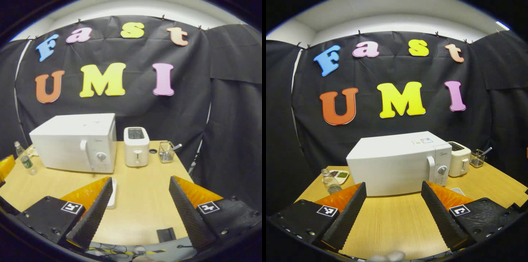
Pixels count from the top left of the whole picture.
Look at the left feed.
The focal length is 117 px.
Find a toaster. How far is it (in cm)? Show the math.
Location: (136, 146)
Endpoints: (125, 147), (148, 147)
Apparent size = 148 - 125 = 23 px
Real size ≈ 11.3 cm
Distance from the camera = focal length * real size / apparent size = 117 * 11.3 / 23 = 57.5 cm
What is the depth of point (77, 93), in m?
0.782
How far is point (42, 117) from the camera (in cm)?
78.4
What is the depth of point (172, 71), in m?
0.769
